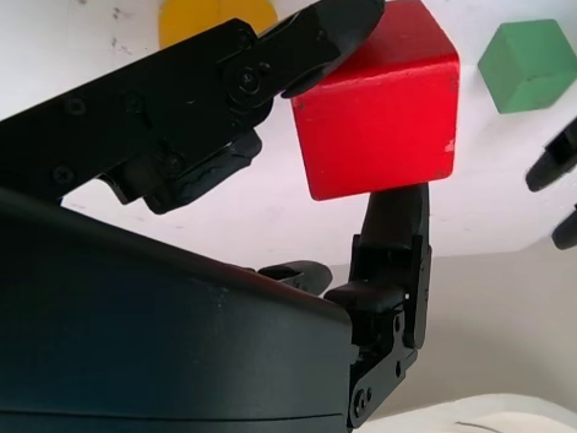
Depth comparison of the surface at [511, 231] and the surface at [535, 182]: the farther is the surface at [511, 231].
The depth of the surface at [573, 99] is 45 centimetres.
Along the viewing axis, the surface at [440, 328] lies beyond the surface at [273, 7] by 101 centimetres.
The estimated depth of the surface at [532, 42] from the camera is 32 centimetres.
